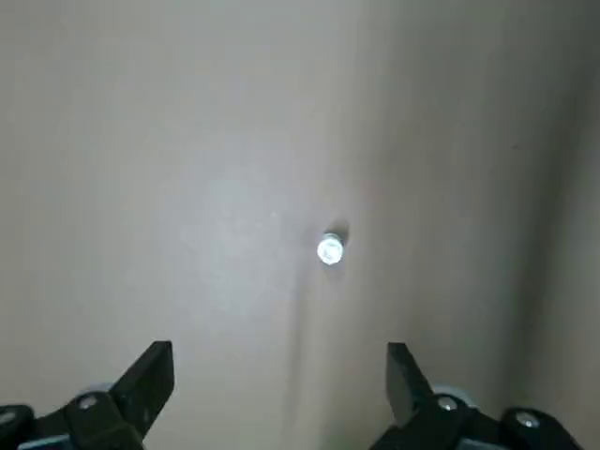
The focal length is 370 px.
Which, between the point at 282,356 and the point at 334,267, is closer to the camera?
the point at 334,267

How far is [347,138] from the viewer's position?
0.506 m

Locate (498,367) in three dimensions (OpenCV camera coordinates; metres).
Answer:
(0.314, 0.219, 0.576)

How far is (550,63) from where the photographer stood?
471 mm

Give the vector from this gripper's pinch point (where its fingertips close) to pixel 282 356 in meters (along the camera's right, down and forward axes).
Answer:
(-0.023, 0.155, 0.433)

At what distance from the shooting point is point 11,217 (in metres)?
0.554

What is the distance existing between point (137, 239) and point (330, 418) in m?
0.432

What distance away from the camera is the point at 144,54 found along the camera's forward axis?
0.492 meters

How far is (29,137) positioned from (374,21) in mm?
512

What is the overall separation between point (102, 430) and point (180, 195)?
480 millimetres

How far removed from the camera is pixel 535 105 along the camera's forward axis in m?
0.484

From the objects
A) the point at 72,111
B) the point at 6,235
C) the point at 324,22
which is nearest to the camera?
the point at 324,22

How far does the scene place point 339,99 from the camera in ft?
1.622

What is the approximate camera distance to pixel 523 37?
466mm

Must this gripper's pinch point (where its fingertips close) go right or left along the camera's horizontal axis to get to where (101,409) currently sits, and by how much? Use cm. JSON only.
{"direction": "left", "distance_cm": 4.4}

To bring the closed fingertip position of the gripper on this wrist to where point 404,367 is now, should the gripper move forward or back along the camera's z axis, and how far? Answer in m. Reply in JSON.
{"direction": "back", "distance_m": 0.039}

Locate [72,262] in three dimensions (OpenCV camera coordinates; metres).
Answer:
(-0.360, 0.052, 0.568)

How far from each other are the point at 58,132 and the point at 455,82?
1.839 ft

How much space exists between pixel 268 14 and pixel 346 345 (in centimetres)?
49.3

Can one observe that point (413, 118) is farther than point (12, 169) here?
No

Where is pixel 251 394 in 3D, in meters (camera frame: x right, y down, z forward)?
(-0.084, 0.276, 0.609)

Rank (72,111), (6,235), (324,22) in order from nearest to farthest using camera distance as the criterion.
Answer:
(324,22), (72,111), (6,235)

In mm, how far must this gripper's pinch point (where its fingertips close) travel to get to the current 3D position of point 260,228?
393

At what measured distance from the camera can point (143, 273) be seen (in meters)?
0.566

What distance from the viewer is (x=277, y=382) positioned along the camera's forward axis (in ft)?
1.974

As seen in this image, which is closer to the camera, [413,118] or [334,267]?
[413,118]

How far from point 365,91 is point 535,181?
271 mm
